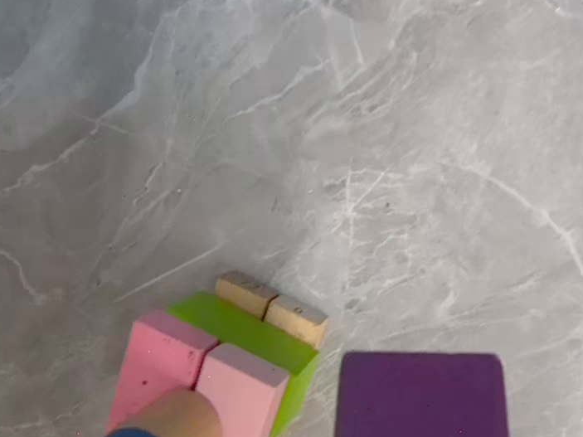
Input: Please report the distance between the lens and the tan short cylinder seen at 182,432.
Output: 203 mm
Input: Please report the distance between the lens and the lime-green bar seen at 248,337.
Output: 242 mm
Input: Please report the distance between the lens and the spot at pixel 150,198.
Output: 292 mm
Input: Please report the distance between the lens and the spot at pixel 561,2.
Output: 210 mm
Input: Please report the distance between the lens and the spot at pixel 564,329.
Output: 222 mm
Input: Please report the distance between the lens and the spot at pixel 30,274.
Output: 323 mm
